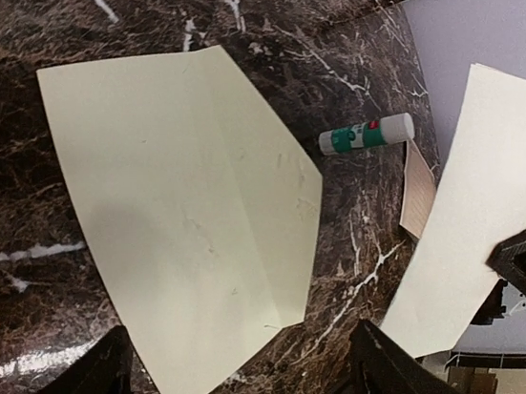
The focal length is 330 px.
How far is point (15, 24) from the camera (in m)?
0.137
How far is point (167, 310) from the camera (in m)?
0.176
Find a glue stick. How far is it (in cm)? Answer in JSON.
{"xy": [366, 134], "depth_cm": 26.8}
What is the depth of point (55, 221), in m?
0.144
